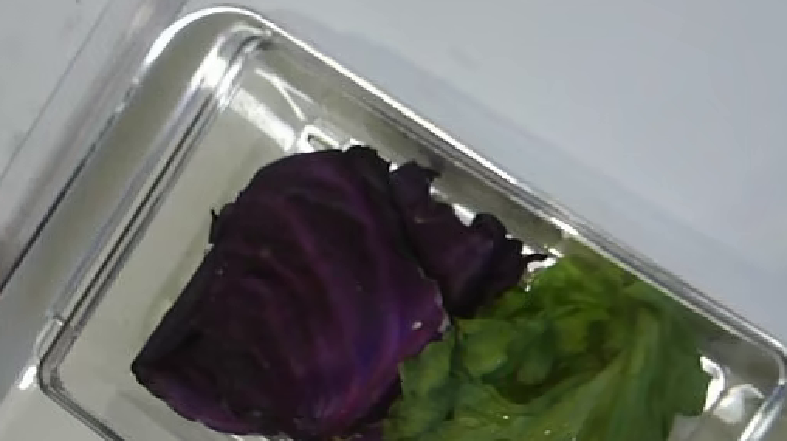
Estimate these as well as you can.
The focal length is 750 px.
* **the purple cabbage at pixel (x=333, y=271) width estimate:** 5 in
